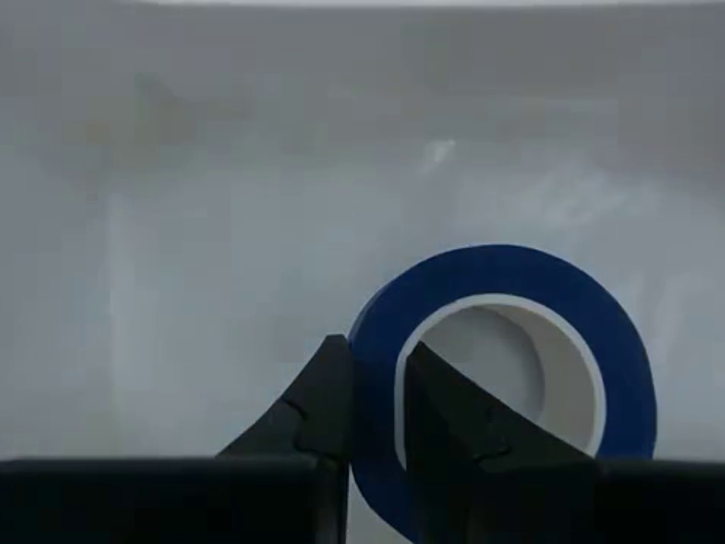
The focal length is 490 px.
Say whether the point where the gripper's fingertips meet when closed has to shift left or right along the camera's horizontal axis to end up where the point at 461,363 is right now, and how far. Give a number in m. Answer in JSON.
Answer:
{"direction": "right", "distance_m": 0.021}

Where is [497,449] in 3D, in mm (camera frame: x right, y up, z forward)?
(17, -22, 62)

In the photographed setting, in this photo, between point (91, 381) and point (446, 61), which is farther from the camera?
point (91, 381)

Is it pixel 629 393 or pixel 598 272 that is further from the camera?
pixel 598 272

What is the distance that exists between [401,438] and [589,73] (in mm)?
97

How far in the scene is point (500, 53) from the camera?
0.12m

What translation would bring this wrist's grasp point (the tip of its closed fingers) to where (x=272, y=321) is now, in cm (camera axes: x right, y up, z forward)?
(-2.8, 0.6, 2.6)

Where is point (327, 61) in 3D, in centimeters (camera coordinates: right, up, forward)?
(-0.9, 5.3, 12.4)

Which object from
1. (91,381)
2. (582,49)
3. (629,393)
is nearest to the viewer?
(629,393)

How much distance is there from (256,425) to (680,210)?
0.12 meters

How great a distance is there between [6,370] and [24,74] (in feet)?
0.29

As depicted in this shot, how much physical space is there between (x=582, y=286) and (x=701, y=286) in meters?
0.05

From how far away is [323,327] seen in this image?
0.14 metres

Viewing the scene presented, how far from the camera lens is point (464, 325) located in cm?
12.2

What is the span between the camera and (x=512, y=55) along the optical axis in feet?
0.40

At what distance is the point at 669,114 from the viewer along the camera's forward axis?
0.400ft

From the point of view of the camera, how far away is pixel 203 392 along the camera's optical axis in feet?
0.46

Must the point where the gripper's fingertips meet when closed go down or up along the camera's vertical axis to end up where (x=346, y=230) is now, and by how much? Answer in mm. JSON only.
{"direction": "up", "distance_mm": 30}

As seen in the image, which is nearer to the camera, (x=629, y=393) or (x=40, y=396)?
(x=629, y=393)

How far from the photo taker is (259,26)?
0.408ft

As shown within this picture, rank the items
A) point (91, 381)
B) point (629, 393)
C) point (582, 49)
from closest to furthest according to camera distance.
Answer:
1. point (629, 393)
2. point (582, 49)
3. point (91, 381)

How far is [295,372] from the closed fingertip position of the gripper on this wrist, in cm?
3.7

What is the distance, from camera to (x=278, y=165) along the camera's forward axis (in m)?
0.13

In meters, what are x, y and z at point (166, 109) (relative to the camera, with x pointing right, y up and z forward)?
(-0.053, 0.044, 0.128)

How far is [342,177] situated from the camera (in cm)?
12.8

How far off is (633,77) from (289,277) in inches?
3.86
